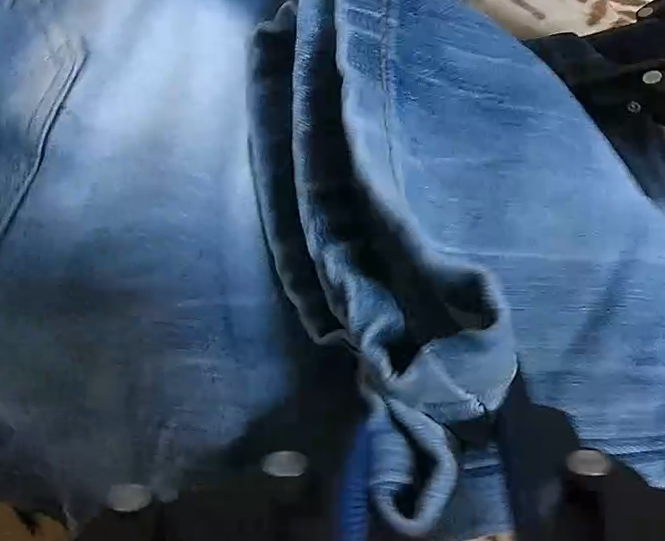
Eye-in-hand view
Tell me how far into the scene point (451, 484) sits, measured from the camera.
9.8 cm
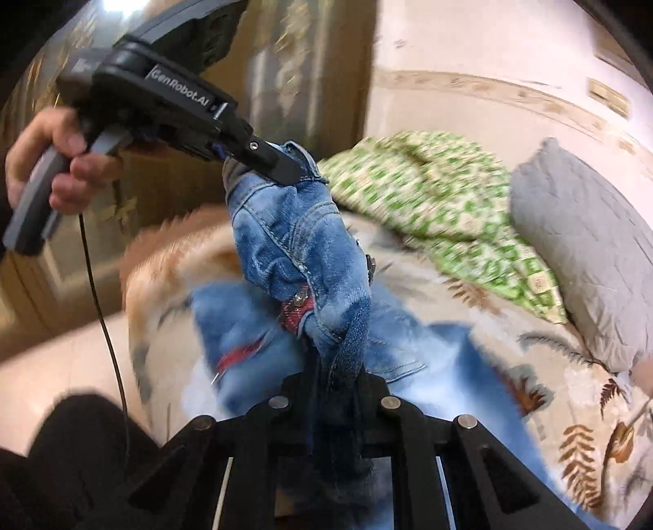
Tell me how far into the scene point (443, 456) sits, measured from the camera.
5.8 cm
